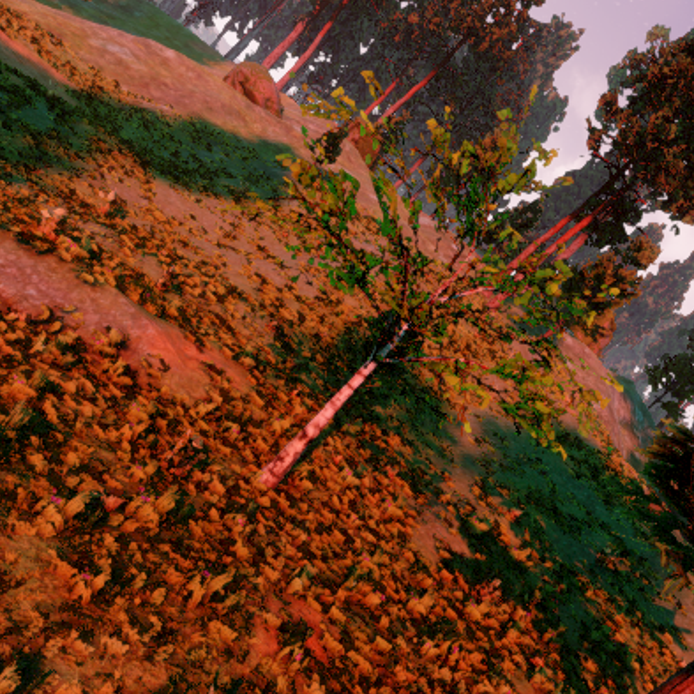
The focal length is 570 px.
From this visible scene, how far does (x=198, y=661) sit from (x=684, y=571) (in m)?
5.46

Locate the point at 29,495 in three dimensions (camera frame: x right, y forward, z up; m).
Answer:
(-3.55, 6.75, -1.74)

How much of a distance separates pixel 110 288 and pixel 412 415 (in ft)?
29.7

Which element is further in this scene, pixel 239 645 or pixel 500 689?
pixel 500 689

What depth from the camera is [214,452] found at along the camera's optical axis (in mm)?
10692

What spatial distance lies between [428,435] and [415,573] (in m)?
7.53

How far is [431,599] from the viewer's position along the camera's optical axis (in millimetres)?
9324

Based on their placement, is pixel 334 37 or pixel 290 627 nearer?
pixel 290 627

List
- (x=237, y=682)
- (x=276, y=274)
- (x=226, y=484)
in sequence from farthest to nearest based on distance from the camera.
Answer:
(x=276, y=274), (x=226, y=484), (x=237, y=682)

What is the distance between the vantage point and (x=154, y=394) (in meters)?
11.3

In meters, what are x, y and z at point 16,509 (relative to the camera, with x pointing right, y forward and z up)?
(-3.55, 6.48, -1.82)

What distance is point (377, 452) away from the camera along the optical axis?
14.6m

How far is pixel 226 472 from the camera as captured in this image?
1026cm

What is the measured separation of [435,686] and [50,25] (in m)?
38.5

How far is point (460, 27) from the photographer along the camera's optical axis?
202 feet

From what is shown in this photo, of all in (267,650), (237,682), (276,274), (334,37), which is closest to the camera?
(237,682)

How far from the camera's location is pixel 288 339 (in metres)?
17.2

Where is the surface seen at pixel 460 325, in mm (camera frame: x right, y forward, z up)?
(5525, 27127, 882)

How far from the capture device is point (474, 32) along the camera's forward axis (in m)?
67.4

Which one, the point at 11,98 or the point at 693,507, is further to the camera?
the point at 11,98

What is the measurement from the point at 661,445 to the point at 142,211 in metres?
20.3

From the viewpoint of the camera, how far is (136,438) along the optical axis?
9.52 m

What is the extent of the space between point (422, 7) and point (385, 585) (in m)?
78.1
